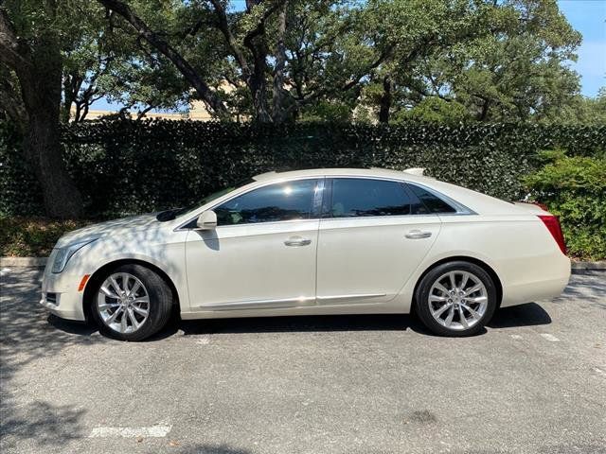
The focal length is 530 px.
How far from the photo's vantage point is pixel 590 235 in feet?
26.9

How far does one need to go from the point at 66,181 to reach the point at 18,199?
132 centimetres

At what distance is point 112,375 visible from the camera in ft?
13.8

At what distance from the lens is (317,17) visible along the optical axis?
14984 millimetres

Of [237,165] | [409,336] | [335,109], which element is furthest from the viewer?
[335,109]

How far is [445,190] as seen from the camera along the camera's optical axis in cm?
514

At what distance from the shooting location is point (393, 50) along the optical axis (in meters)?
12.5

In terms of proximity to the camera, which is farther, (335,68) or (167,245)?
(335,68)

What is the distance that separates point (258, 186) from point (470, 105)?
25.4m

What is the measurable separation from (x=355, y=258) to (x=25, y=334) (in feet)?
10.6

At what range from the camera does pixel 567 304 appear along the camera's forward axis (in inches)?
243

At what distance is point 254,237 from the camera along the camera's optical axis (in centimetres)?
479

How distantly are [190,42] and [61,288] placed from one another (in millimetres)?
10498

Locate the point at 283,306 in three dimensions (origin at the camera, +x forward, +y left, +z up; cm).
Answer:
(485, 18, -73)

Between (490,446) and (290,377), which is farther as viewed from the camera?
(290,377)

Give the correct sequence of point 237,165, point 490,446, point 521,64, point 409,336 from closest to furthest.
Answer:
point 490,446
point 409,336
point 237,165
point 521,64

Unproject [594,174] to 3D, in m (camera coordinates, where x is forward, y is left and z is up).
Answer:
(8.09, -4.42, 0.80)

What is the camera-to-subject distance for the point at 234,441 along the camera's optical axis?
3262 mm

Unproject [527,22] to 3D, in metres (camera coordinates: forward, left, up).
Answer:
(25.20, -10.62, 9.69)

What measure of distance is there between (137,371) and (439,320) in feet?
8.81

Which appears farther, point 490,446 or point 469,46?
point 469,46

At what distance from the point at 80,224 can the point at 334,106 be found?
11925mm

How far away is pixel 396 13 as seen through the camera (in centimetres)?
1096
